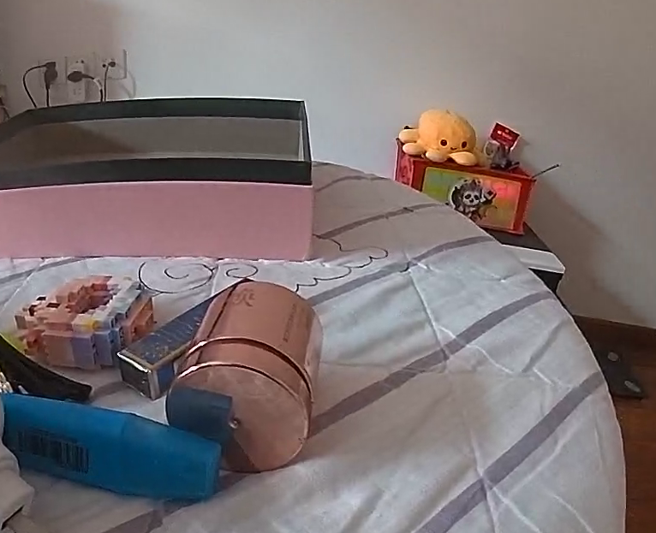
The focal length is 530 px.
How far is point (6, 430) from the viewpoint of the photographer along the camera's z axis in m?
0.143

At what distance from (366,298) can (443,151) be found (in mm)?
1032

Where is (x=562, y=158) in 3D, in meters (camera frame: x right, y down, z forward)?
(0.690, -0.350, 1.443)

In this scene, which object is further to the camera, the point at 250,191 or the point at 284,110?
the point at 284,110

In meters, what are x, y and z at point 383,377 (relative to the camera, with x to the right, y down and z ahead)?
(0.022, 0.044, 0.208)

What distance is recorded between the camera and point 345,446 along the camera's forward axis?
0.561 ft

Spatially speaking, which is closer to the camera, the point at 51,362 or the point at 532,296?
the point at 51,362

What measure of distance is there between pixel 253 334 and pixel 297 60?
4.207ft

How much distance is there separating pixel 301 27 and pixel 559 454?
1.304 metres

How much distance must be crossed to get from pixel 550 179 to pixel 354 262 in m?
1.361

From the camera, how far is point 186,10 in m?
1.230

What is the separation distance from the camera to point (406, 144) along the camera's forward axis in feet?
4.106

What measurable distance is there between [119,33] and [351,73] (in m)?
0.608

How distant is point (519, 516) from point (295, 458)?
77 mm

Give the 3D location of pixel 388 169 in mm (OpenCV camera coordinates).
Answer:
(169, -271, 1447)

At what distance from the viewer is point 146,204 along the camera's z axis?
283mm

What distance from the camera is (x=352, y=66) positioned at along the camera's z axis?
1323mm

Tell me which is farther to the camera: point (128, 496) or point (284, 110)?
point (284, 110)

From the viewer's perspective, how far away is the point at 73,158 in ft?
1.556

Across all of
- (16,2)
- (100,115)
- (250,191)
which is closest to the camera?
(250,191)

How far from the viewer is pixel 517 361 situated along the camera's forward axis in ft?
0.755

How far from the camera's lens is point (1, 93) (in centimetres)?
123.8

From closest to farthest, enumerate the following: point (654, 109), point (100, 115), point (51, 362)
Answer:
point (51, 362), point (100, 115), point (654, 109)
